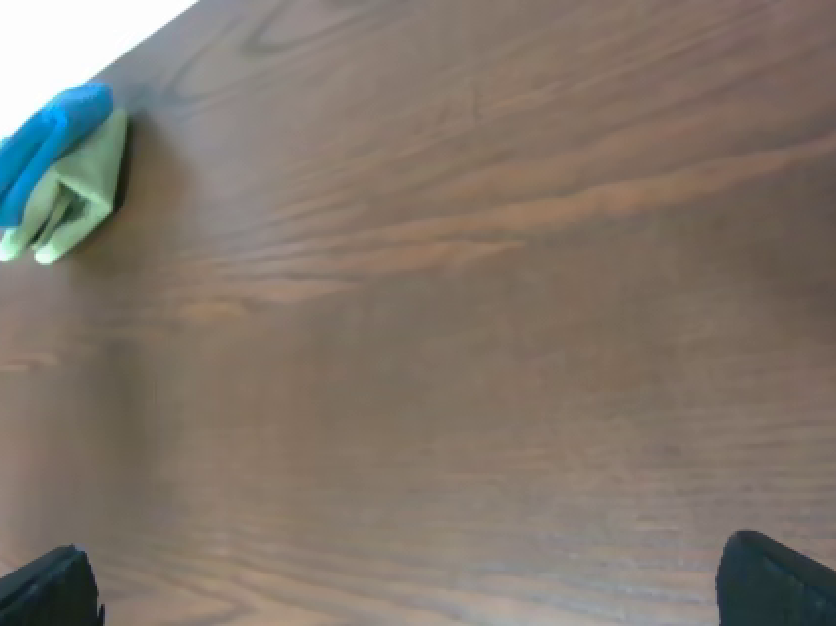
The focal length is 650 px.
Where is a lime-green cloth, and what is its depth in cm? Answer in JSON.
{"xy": [74, 191], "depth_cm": 55.6}
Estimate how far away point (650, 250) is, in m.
0.27
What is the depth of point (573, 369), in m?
0.28
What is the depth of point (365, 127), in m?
0.40
